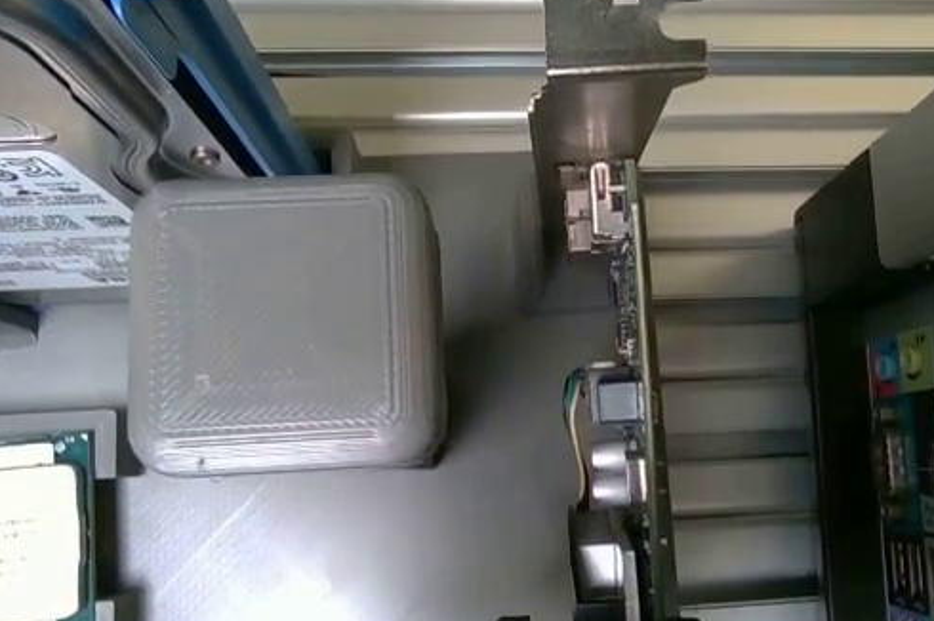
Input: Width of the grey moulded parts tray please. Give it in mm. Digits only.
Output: 28
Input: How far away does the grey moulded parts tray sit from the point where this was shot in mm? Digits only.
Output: 68
